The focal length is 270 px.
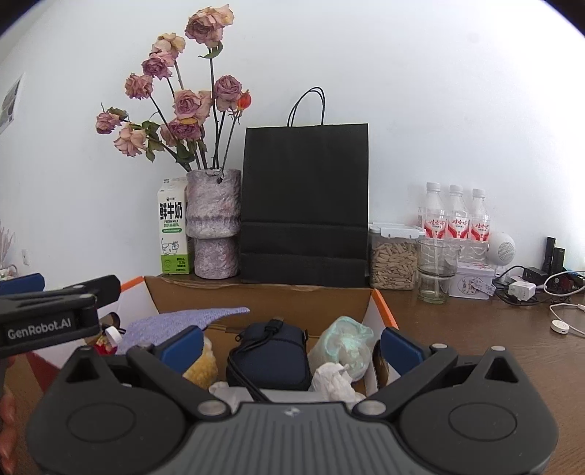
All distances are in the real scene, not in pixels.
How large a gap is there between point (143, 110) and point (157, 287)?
24.35 inches

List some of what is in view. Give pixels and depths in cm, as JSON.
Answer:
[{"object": "black bag", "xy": [305, 205], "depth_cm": 51.4}, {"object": "cardboard box", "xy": [263, 301], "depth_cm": 34.2}]

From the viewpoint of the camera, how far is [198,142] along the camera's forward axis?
0.479 meters

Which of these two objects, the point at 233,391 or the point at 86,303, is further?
the point at 233,391

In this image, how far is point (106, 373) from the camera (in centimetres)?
6.0

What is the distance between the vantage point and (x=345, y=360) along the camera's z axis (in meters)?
0.226

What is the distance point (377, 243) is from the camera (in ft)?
1.663

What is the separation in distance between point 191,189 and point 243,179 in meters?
0.119

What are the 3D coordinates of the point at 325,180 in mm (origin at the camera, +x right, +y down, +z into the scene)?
(60, -158, 496)

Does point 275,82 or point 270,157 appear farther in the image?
point 275,82

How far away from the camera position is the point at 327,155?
48.7cm

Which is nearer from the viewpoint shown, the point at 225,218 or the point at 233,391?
the point at 233,391

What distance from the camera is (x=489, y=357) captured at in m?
0.069

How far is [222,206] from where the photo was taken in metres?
0.545

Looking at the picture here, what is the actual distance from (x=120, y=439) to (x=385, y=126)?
66.3 cm

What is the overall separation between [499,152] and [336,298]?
0.591 m

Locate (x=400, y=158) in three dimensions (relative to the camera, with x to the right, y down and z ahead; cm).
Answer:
(24.5, -24.3, 55.6)

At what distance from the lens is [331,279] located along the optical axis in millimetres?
532
